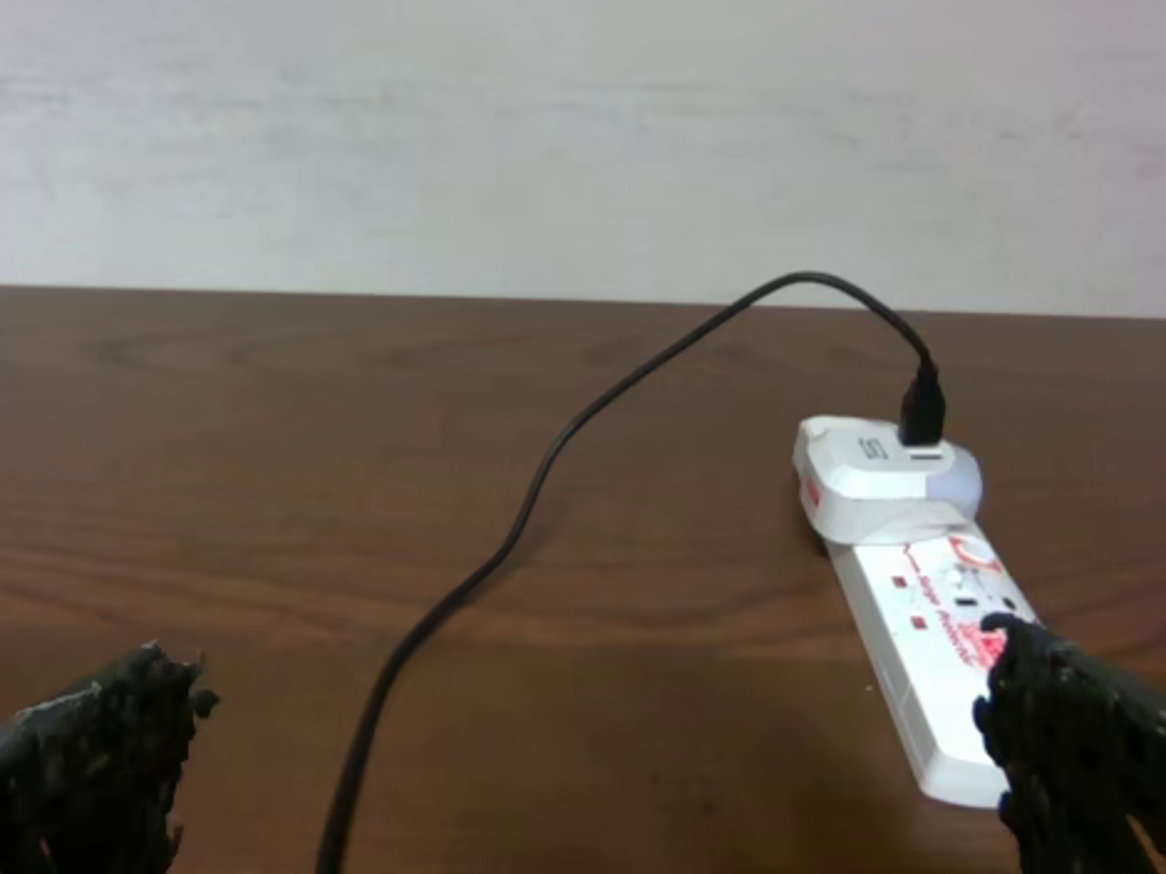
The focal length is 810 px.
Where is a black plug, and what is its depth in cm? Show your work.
Position in the image: (924, 415)
Endpoints: (921, 366), (921, 445)
Size in the image = 445 - 366 = 79 px
True size ~ 3.5 cm
Depth = focal length * true size / size in the image = 810 * 3.5 / 79 = 35.9 cm
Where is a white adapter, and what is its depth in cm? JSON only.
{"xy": [889, 497], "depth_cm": 33.0}
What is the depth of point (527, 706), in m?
0.295
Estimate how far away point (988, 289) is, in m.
0.613
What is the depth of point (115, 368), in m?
0.522
